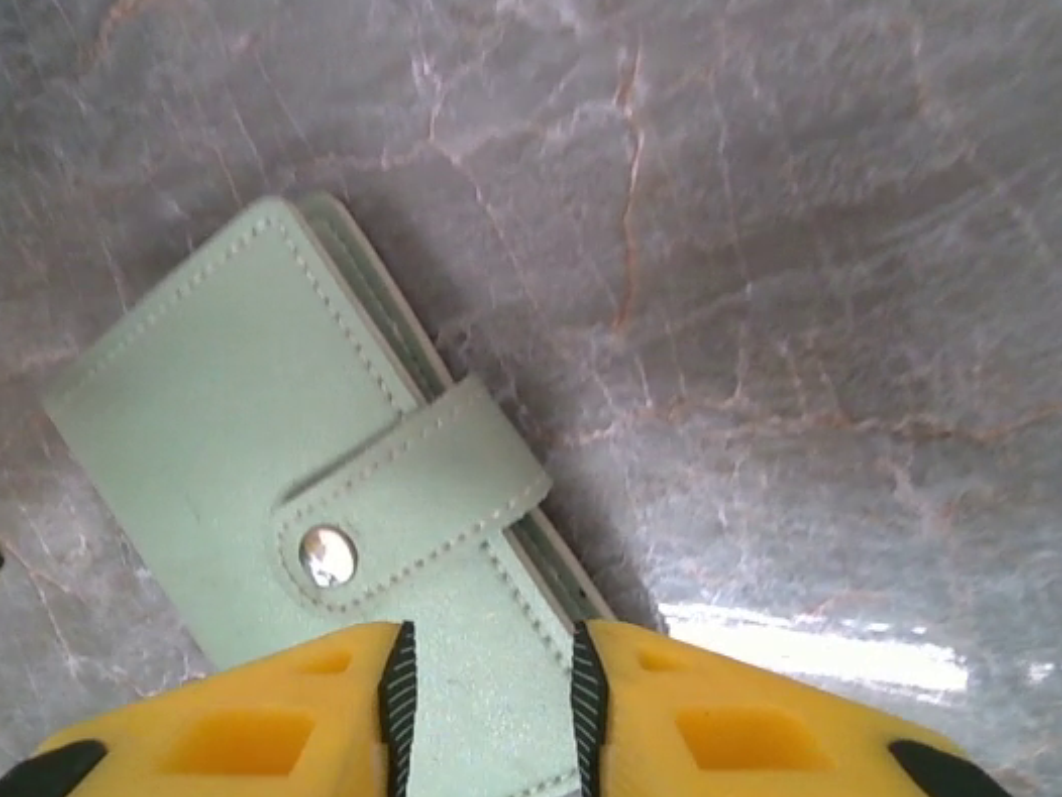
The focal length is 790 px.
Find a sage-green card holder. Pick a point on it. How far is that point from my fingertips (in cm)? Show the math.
Where the fingertips would meet: pixel (493, 655), depth ≈ 9.3 cm
Sage-green card holder: pixel (273, 430), depth ≈ 13.0 cm
Ahead = object depth - fingertip depth = 13.0 - 9.3 = 3.7 cm
Right of the fingertips ≈ -3.6 cm
Down from the fingertips ≈ -2.3 cm
Distance = √(ahead² + right² + down²) = √(3.7² + (-3.6)² + (-2.3)²) = 5.7 cm
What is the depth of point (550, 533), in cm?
13.4
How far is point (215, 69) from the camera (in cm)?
14.1
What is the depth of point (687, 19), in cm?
11.2
